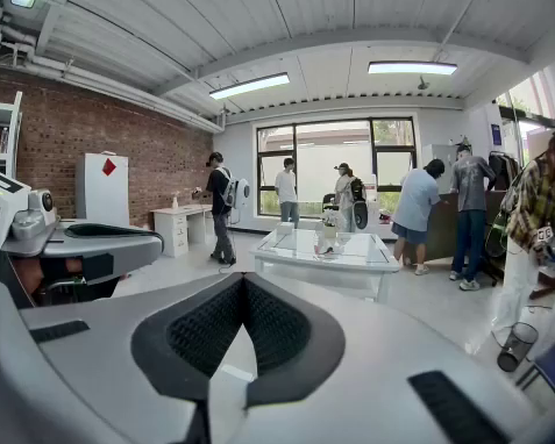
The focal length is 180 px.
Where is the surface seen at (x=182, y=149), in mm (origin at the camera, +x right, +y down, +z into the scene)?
(-1914, -1437, 3000)

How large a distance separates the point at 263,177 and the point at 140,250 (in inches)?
163.88

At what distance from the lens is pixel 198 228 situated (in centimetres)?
329.2

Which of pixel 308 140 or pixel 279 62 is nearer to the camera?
pixel 279 62

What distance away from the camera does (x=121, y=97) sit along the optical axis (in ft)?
4.549

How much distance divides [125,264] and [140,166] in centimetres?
304.9

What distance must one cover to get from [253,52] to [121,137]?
2.238 m

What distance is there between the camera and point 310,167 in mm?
3820

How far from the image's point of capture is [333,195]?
348.9 cm

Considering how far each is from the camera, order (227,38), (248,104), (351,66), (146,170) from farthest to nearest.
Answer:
1. (248,104)
2. (146,170)
3. (351,66)
4. (227,38)

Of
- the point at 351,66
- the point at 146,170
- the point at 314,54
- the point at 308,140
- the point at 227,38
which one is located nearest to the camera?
the point at 227,38

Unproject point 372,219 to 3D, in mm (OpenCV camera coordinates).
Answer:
(1747, -9, 3144)

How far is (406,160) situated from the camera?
3.256 metres

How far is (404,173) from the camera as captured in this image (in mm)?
3335

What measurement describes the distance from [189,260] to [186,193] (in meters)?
1.573

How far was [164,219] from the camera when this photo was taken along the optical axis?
2440 mm

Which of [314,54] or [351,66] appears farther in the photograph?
[351,66]

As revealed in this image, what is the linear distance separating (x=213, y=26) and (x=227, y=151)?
2.982 m

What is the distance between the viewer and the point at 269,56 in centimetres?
146.7

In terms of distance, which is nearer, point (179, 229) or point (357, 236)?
point (357, 236)

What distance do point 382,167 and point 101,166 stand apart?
4.649 m

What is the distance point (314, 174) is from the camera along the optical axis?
3.834 meters

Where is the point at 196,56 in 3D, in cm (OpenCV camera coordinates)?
(-97.3, -209.9, 146.5)
